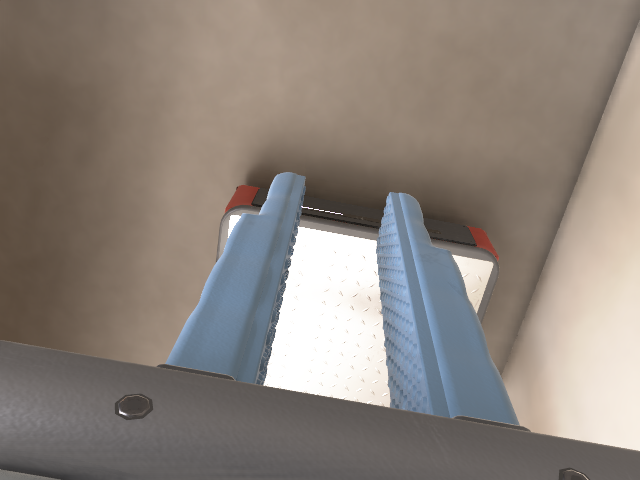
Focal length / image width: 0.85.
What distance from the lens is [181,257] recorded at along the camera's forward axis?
1276 mm

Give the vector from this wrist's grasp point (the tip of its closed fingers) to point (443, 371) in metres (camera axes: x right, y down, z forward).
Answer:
(0.016, 0.036, -0.101)

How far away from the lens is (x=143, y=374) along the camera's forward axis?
7.6 cm

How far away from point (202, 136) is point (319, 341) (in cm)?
49.2

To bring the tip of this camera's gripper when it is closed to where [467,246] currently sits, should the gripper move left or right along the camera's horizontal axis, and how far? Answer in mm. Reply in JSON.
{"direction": "right", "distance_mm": 267}

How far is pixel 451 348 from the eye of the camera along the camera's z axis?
0.12m

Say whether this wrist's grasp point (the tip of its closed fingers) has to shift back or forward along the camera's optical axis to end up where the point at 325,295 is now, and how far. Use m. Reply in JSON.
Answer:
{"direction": "forward", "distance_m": 0.869}

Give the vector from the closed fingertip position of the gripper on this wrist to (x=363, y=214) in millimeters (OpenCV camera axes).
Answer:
(77, -40, 874)

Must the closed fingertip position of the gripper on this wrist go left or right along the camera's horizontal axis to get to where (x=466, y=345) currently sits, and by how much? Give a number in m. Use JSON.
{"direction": "right", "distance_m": 0.023}

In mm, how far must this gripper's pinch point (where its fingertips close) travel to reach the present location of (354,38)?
934

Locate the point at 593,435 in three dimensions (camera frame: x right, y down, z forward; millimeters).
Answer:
(459, 328, 923)

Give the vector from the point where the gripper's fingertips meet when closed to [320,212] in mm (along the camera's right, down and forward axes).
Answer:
(-7, -42, 844)

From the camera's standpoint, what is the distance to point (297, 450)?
69 mm

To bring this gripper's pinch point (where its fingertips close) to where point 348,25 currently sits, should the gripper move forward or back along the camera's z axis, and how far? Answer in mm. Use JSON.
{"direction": "forward", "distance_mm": 843}

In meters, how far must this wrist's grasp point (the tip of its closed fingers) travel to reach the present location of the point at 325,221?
0.81

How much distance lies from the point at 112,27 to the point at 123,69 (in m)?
0.08

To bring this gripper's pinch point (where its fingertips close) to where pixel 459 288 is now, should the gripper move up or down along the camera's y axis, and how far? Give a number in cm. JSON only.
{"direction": "down", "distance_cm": 2.3}

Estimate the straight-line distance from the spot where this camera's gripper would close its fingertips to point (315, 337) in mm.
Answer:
934

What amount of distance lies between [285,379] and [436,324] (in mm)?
1085

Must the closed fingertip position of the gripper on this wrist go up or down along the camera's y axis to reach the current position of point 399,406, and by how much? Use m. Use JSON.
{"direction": "down", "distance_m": 0.047}
